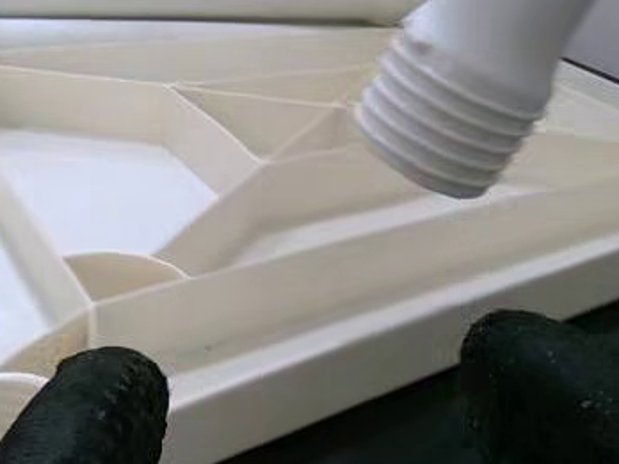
depth of point (20, 212)
A) 13.1 centimetres
B) 25.5 centimetres
C) 49.7 centimetres
-> B) 25.5 centimetres
Estimate the distance between the camera and point (356, 274).
A) 27.1 centimetres
B) 47.1 centimetres
-> A) 27.1 centimetres
I need to know if point (121, 43) is closer than 31 centimetres to the camera.
A) Yes
B) No
-> B) No
Give the depth of point (13, 217) relative to the camera.
A) 51.0 centimetres
B) 13.5 centimetres
C) 26.2 centimetres
D) 6.9 centimetres
-> C) 26.2 centimetres
What is the range offset of point (100, 109) behind point (88, 340)?
A) 7.8 centimetres
B) 11.4 centimetres
C) 16.7 centimetres
-> C) 16.7 centimetres
Please tell me the depth of point (477, 354) as seen from the camera.
A) 9.9 centimetres
B) 32.4 centimetres
C) 5.4 centimetres
D) 17.9 centimetres
-> A) 9.9 centimetres
